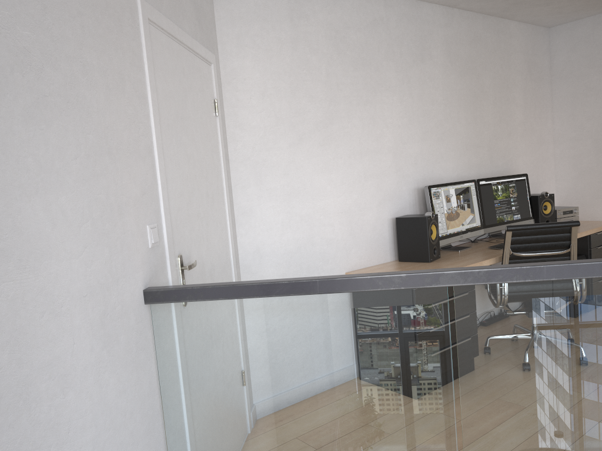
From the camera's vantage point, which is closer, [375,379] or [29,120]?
[29,120]

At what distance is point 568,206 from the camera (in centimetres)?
532

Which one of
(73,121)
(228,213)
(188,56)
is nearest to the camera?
(73,121)

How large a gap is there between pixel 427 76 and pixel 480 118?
77 cm

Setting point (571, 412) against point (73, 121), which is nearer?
point (73, 121)

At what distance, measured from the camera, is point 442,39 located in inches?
165

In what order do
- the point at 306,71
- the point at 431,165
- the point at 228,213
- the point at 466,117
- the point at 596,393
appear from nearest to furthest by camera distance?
the point at 596,393 < the point at 228,213 < the point at 306,71 < the point at 431,165 < the point at 466,117

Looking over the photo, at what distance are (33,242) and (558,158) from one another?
5.31m

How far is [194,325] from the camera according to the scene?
177 cm

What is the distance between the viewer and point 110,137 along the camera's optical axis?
1.61 metres

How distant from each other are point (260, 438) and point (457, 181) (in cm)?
315

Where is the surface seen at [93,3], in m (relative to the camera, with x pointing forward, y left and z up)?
(1.56, 0.62, 0.67)

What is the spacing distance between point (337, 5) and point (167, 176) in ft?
6.85

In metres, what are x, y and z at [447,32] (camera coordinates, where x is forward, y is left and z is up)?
(4.23, -1.19, 1.57)

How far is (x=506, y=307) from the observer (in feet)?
5.37

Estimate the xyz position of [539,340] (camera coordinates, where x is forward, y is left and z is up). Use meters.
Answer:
(1.63, -0.75, -0.36)

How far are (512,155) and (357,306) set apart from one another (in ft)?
12.3

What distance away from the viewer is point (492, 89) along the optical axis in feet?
15.3

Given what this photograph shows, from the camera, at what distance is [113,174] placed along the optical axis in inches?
63.4

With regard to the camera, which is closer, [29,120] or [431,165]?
[29,120]

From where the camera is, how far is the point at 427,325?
5.48 feet

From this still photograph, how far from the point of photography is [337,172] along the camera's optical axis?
3.53 m

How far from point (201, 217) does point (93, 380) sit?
1.12m
